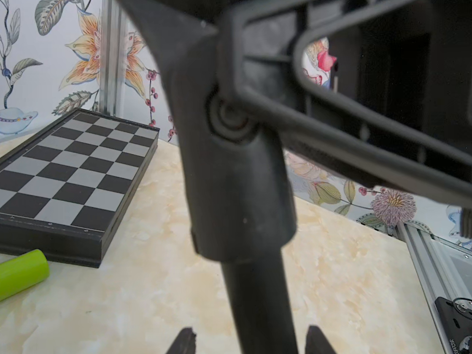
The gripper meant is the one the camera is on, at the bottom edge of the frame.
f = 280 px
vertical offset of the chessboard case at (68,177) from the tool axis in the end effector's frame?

Down: 2.9 in.

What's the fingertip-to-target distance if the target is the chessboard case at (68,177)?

14.5 in.

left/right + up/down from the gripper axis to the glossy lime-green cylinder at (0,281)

Left: 8.7 in / down: 3.8 in.

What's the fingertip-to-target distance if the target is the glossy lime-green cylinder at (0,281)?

10.7 in.

